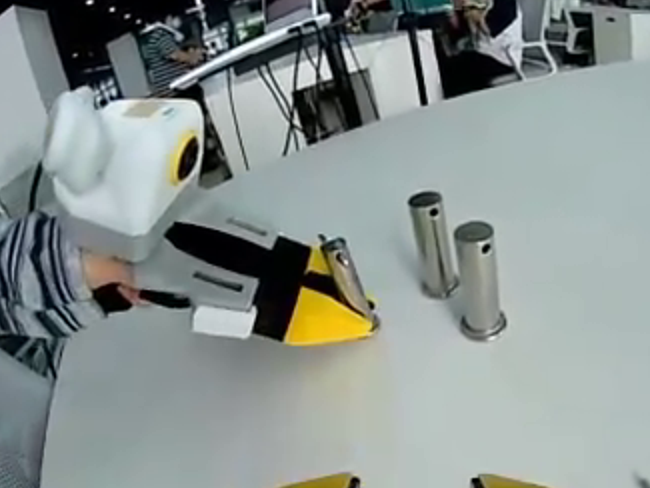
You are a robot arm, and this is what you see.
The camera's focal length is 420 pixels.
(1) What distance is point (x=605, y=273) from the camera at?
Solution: 23 centimeters
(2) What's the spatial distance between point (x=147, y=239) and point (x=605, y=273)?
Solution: 27 centimeters
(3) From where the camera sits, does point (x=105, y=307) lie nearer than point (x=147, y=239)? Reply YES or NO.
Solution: NO
